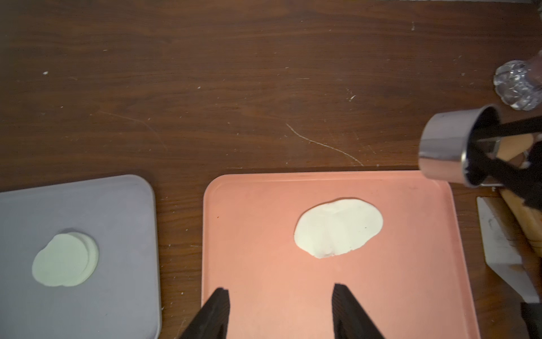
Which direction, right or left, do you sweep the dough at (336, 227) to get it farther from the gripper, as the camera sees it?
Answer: right
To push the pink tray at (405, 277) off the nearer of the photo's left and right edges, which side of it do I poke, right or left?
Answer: left
